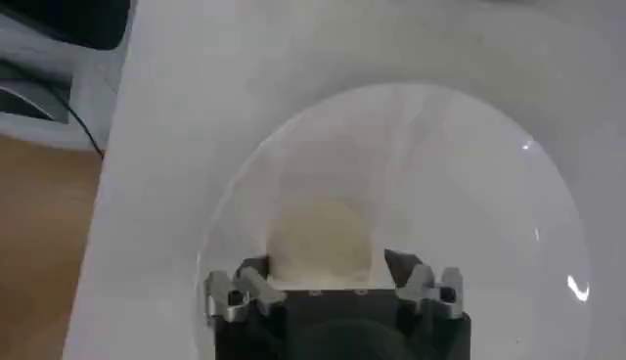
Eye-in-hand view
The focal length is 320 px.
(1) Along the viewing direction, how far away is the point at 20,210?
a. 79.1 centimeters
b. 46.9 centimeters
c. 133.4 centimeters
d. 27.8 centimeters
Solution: a
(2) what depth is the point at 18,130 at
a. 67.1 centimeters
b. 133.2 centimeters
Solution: a
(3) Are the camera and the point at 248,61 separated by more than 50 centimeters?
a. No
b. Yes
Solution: a
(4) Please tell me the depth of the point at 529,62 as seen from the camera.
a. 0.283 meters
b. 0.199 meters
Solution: a
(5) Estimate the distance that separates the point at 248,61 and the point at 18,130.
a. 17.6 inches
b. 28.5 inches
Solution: b
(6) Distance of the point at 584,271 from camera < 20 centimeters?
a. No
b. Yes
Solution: a
